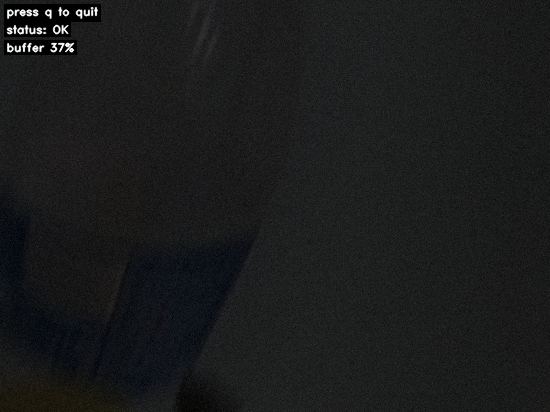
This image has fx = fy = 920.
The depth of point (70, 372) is 10 inches.
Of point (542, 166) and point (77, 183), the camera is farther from point (542, 166).
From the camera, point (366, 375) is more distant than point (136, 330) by 5 inches.
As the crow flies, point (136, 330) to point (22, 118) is 3 inches.
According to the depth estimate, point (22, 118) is 8 inches from the camera.
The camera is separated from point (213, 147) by 8 inches.
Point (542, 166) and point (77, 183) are 13 inches apart.
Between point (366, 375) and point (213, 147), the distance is 8 inches.
